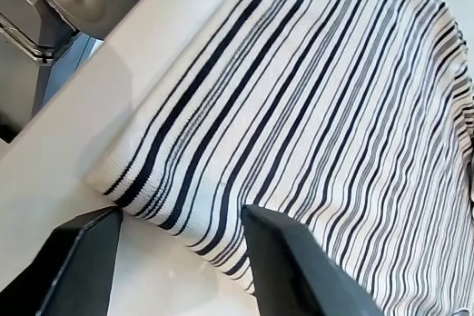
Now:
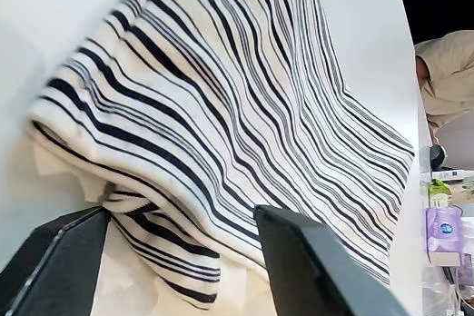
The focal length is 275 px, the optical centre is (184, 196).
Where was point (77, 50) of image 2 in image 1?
moved
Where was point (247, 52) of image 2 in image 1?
moved
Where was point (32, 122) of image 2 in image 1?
moved
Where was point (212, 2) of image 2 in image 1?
moved
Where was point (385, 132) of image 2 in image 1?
out of view
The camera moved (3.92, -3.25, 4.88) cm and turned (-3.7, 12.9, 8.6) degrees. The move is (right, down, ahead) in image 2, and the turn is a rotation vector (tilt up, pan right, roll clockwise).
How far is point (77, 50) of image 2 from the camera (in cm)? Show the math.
Same point in image 1: it moved, so can't triangulate
Depth by eye ≈ 8.9 cm
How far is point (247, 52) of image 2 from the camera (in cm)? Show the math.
Same point in image 1: it moved, so can't triangulate
Depth by eye ≈ 13.9 cm
